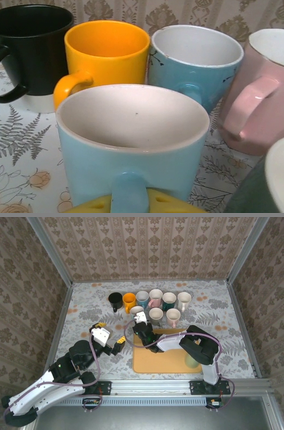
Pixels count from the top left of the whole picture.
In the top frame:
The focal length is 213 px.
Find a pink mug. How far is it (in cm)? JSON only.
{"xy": [269, 90], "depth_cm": 15.3}
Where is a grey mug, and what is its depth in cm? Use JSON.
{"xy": [281, 198], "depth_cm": 9.1}
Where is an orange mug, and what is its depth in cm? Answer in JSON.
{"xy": [106, 51], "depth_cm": 23.8}
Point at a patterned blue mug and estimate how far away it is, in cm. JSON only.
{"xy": [196, 57], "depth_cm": 22.2}
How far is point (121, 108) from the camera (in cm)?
14.8
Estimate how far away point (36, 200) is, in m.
0.186
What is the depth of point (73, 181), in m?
0.106
